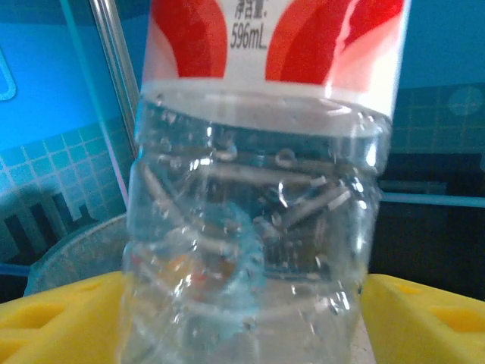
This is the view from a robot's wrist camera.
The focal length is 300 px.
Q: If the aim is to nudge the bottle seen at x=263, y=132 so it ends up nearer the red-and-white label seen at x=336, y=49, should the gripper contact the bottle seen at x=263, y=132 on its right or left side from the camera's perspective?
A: left
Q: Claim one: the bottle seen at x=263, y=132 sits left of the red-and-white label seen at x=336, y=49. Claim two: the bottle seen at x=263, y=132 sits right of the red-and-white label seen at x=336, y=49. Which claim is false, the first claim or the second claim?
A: the second claim
